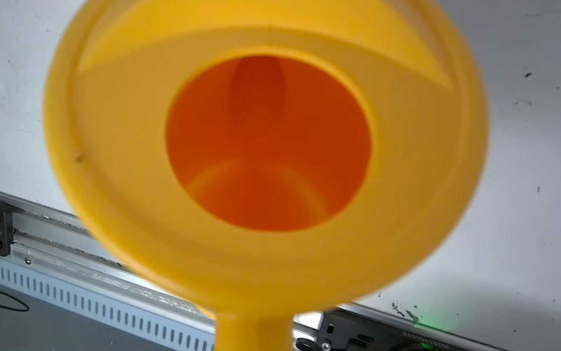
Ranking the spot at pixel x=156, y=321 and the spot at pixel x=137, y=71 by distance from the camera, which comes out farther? It's the spot at pixel x=156, y=321.
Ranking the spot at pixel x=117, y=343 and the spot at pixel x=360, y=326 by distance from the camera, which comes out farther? It's the spot at pixel x=117, y=343.
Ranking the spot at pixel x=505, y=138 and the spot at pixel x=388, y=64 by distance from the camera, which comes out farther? It's the spot at pixel x=505, y=138.
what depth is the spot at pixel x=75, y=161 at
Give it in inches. 1.9 inches from the camera.
